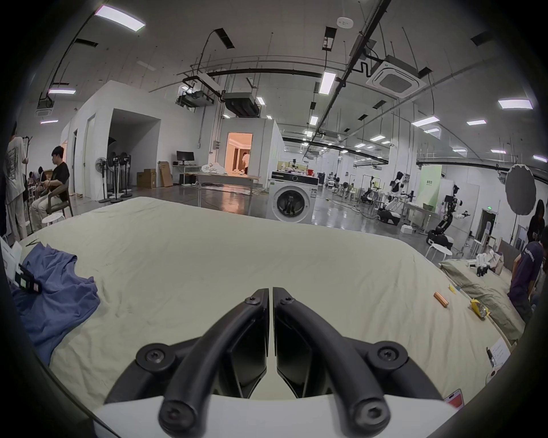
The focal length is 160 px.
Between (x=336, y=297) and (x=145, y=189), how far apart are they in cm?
582.4

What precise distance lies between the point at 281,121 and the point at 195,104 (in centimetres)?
469.1

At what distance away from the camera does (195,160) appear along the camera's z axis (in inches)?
240.01

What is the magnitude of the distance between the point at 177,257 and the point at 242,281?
21.8 centimetres

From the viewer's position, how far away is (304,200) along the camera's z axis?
197.0 cm

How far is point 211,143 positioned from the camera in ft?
19.48

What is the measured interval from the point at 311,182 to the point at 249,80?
7410 millimetres

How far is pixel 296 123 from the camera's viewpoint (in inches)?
304.06

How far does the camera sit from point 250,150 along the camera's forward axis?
258.62 inches

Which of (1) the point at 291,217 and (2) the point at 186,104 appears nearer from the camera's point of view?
(1) the point at 291,217

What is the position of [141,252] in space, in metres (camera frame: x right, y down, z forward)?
(-0.428, 0.106, 0.401)

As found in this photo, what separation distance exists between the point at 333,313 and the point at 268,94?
9.75m

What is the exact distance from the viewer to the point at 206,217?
0.82 m

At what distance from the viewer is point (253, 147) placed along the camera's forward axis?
21.326ft

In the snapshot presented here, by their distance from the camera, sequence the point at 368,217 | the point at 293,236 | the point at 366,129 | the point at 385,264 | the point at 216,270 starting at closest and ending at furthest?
the point at 216,270, the point at 385,264, the point at 293,236, the point at 368,217, the point at 366,129

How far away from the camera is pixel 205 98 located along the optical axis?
4.63m

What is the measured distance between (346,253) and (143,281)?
702 mm

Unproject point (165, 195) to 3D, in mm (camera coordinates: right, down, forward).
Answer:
(-2836, -629, 3617)

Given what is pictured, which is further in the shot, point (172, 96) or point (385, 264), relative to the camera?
point (172, 96)

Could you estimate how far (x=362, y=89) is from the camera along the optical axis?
485.1 cm

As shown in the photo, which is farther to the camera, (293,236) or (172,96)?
(172,96)

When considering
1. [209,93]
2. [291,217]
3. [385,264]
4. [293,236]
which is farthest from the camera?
[209,93]

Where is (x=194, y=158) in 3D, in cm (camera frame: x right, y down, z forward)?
(-312.9, -236.9, 557.7)
